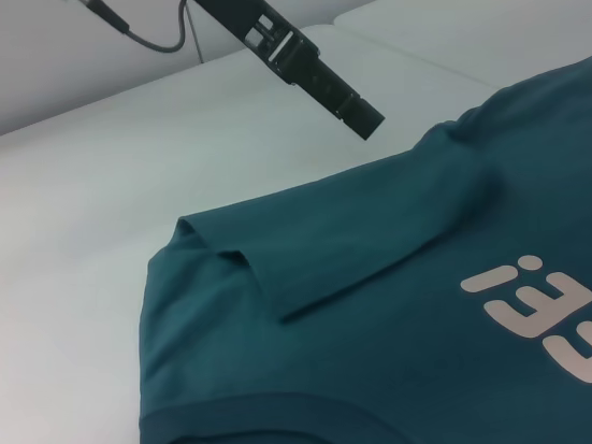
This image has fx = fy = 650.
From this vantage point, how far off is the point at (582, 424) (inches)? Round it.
Estimated at 12 inches.

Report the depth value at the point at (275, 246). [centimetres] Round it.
Around 45 centimetres.

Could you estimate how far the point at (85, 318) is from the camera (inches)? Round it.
17 inches.

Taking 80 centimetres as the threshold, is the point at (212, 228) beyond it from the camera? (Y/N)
N.

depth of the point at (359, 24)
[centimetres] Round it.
About 81 centimetres.

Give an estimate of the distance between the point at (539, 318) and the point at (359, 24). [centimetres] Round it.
I'd say 55 centimetres.

